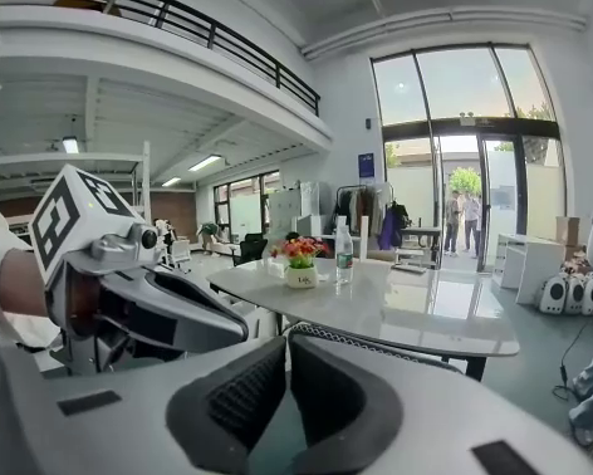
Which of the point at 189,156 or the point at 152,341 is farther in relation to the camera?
the point at 189,156

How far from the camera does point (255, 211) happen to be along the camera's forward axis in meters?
5.375

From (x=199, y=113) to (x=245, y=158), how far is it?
2450 mm

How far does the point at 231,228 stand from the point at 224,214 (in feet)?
1.609

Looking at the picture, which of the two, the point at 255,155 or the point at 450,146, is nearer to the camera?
the point at 450,146

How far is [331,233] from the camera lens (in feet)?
12.165

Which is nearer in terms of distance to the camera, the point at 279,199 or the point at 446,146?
the point at 446,146

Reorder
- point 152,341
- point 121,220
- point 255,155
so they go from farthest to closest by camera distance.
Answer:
point 255,155 > point 121,220 > point 152,341

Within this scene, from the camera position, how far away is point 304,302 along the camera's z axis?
0.597 meters

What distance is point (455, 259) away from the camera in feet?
9.587

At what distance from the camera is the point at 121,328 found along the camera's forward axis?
0.081 metres

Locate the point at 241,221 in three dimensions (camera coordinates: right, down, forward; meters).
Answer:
(-1.678, -0.490, 5.680)

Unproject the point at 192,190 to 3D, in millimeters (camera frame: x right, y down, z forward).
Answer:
(-3387, -1570, 5652)

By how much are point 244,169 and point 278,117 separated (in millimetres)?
2960

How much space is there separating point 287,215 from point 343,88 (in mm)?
3044

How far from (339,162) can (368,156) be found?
23.66 inches

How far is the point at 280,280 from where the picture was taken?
0.811 meters

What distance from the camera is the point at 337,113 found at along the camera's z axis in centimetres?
361.6

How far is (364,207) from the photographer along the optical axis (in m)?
3.202

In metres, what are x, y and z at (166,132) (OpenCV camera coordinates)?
(-2.265, -1.874, 2.690)

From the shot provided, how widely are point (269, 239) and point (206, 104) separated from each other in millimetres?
2540

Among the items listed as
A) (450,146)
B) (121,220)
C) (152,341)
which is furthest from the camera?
(450,146)

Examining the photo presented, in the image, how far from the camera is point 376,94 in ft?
10.301
